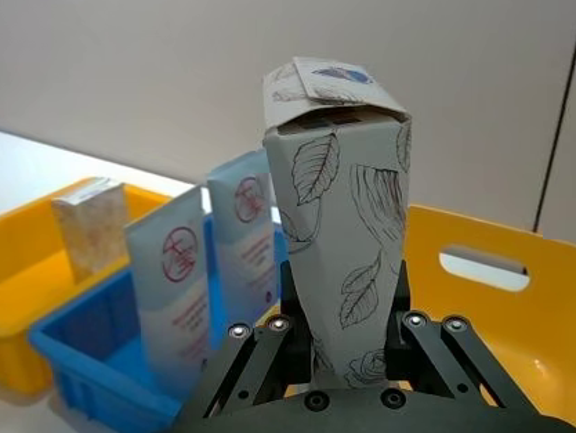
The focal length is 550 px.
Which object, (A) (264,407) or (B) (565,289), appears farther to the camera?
(B) (565,289)

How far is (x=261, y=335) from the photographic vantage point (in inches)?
6.00

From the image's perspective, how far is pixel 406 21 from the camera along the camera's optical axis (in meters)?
0.56

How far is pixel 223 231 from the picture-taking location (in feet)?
1.43

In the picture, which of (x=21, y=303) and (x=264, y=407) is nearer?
(x=264, y=407)

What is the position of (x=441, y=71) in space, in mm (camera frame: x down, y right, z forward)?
(-154, 163, 567)

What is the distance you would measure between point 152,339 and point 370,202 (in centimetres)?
28.8

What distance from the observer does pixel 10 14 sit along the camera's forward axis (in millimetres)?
848

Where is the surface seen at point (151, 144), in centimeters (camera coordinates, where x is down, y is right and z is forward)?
(-10.7, -20.3, 82.4)

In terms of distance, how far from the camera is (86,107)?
85.6cm

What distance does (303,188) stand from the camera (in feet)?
0.42

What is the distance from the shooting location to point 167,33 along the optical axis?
2.362ft

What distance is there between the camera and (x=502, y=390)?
0.13 m

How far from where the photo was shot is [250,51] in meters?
0.67

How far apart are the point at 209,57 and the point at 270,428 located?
2.122 feet

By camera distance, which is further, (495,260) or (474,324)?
(495,260)

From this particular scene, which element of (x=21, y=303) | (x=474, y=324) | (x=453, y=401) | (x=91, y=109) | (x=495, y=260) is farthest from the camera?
(x=91, y=109)

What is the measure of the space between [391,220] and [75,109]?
2.742ft

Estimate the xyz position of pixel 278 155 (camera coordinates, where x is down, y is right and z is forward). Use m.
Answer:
(-0.014, -0.002, 0.124)

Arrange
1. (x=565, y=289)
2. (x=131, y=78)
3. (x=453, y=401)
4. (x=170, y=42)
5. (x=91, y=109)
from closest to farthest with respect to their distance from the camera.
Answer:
(x=453, y=401) → (x=565, y=289) → (x=170, y=42) → (x=131, y=78) → (x=91, y=109)

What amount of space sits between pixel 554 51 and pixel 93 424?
525 millimetres

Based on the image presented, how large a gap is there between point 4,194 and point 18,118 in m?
0.23

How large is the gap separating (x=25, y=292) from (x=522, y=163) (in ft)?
1.77
